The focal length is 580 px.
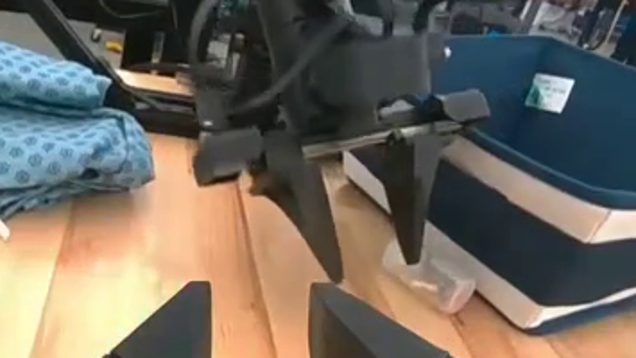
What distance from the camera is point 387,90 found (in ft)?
1.00

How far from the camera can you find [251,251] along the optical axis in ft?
1.41

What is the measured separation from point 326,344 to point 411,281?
367 mm

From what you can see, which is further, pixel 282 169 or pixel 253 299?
pixel 253 299

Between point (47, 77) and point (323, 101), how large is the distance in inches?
9.09

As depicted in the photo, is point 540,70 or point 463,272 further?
point 540,70

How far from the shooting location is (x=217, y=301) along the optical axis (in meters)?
0.37

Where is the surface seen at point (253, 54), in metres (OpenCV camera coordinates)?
(-0.065, -0.123, 0.576)

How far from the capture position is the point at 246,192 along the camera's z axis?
0.51 metres

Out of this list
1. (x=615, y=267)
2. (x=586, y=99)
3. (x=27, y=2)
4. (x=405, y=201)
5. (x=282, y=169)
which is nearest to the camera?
(x=282, y=169)

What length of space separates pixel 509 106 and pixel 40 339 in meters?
0.53

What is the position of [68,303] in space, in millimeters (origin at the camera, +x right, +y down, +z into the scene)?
(-148, 75, 325)

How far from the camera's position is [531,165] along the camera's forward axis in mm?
375

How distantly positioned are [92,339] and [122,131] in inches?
7.37

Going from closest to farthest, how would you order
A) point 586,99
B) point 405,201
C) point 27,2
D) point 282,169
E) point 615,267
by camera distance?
point 282,169, point 405,201, point 615,267, point 27,2, point 586,99

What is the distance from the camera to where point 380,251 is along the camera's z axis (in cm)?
48.7

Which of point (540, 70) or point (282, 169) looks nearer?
point (282, 169)

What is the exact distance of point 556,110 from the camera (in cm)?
66.1

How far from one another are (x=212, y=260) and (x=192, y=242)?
23 millimetres

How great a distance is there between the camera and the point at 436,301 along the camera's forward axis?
1.447ft

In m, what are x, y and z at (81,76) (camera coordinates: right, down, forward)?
(-0.188, -0.083, 0.440)

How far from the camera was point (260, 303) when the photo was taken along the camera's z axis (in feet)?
1.25

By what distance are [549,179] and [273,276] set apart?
185mm
